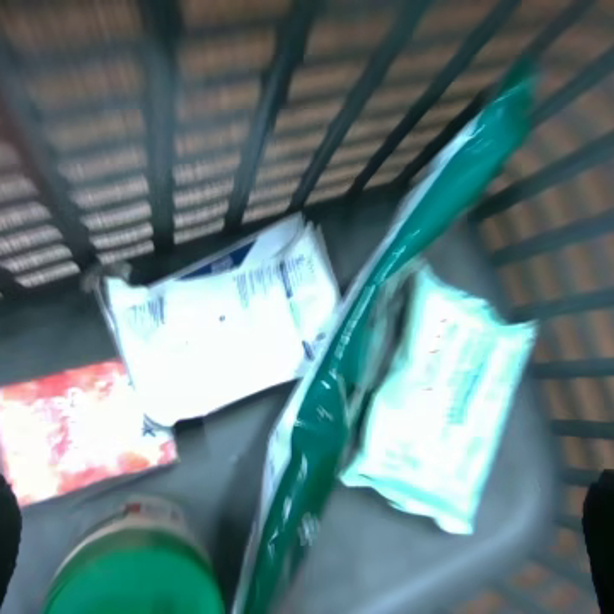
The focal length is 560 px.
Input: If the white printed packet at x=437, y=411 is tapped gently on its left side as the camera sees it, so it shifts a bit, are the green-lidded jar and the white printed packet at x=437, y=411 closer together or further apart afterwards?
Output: Further apart
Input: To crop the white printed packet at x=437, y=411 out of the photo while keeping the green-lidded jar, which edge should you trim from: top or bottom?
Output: Top
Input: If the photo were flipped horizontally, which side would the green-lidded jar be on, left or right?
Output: Right
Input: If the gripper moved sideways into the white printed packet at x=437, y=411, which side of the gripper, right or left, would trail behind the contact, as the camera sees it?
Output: Left
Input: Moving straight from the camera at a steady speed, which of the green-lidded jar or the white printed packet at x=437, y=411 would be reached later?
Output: The white printed packet
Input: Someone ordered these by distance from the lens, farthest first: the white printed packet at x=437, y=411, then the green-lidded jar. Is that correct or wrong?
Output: Correct
